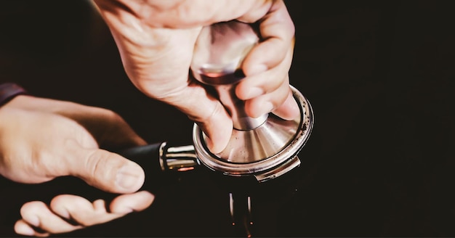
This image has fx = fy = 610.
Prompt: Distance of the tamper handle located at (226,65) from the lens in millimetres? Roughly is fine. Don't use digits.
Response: three hundred twenty-nine millimetres

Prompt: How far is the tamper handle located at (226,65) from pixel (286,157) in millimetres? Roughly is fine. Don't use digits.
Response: eighty-six millimetres

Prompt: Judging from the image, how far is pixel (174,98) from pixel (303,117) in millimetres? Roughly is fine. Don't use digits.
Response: eighty-nine millimetres

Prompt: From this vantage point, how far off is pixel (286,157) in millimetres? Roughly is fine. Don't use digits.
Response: three hundred eighty-four millimetres

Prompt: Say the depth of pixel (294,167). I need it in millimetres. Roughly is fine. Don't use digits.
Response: three hundred eighty-eight millimetres

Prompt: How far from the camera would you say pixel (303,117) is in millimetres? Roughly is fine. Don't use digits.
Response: four hundred six millimetres

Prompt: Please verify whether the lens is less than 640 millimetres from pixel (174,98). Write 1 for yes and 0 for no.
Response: 1

